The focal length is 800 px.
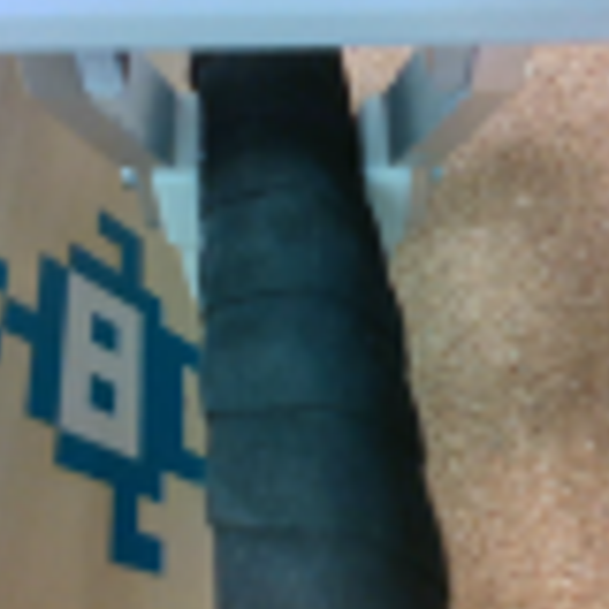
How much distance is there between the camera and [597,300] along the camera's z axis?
0.252m

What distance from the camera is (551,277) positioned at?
10.32 inches

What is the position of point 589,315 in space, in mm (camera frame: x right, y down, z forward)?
(89, 4, 251)

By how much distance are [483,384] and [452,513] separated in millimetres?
42

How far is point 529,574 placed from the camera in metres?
0.228

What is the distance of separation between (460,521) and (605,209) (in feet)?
0.367

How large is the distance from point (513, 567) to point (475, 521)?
0.017 metres

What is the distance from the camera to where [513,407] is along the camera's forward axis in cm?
25.0

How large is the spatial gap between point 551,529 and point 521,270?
85 millimetres

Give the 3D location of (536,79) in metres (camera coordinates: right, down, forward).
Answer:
(0.086, -0.084, 0.299)

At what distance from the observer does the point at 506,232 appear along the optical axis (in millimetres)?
277

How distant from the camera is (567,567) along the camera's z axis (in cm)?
22.4

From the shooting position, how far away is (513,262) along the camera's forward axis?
0.271 m

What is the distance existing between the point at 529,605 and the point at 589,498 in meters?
0.034

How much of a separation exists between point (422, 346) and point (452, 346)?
11mm

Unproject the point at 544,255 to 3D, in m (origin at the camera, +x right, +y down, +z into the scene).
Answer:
(0.080, -0.017, 0.267)

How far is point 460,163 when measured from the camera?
299 mm

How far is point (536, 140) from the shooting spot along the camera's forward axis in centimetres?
28.7
